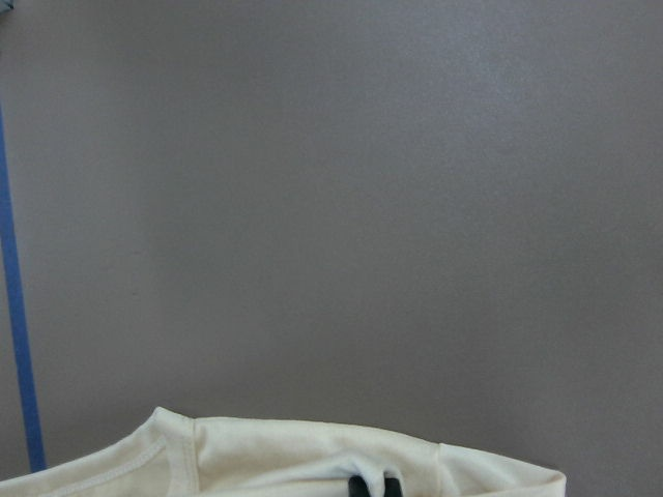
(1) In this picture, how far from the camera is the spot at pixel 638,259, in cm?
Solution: Close to 20.3 cm.
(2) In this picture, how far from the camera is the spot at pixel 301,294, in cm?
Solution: Close to 23.4 cm.
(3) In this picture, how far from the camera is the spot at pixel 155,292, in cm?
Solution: Close to 25.1 cm.
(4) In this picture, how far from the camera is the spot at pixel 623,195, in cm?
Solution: Close to 20.7 cm.
